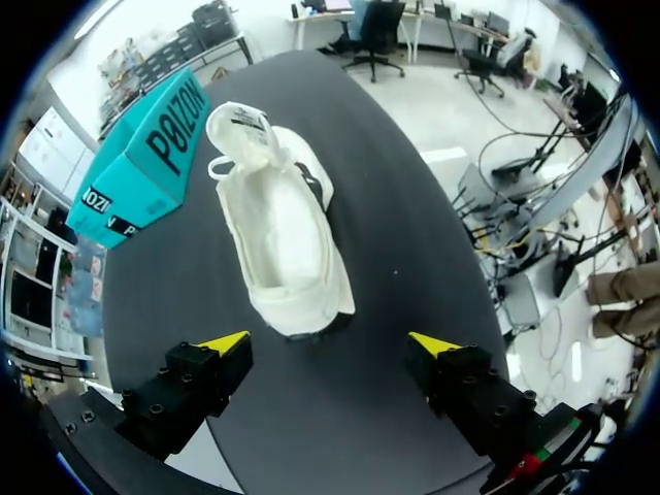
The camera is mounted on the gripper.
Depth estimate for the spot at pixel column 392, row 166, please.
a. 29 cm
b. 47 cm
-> a
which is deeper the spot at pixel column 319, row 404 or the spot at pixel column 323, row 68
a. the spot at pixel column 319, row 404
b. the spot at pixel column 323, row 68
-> b
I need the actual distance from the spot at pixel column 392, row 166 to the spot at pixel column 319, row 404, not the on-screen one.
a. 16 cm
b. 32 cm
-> b
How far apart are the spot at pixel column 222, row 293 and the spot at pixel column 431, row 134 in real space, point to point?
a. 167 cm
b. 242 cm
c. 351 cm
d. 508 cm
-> a
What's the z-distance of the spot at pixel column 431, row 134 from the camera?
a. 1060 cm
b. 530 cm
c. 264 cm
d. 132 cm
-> d
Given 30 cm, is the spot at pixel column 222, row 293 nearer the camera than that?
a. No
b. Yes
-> b
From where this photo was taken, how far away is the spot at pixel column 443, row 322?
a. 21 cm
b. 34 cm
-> a
